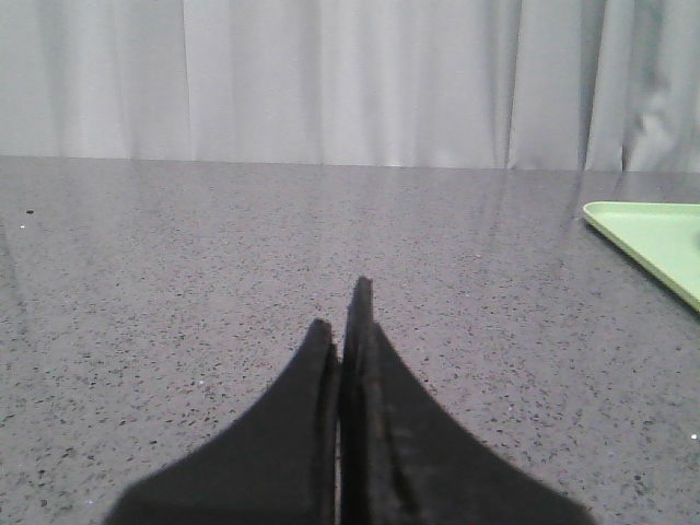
the depth at the spot at pixel [567, 97]? Round it. Use a full sentence.
The camera sees the spot at pixel [567, 97] at a depth of 28 in.
I want to know how far the spot at pixel [302, 403] is from the spot at pixel [632, 220]. Round it. Use a full sentence.
The spot at pixel [302, 403] and the spot at pixel [632, 220] sit about 21 in from each other.
How far away from the viewer does the spot at pixel [407, 55] sit? Round it. Use a full sentence.
Looking through the camera, the spot at pixel [407, 55] is about 28 in away.
distance the spot at pixel [407, 55] and the spot at pixel [514, 442]
Round it. Use a full sentence.
The spot at pixel [407, 55] and the spot at pixel [514, 442] sit about 22 in from each other.
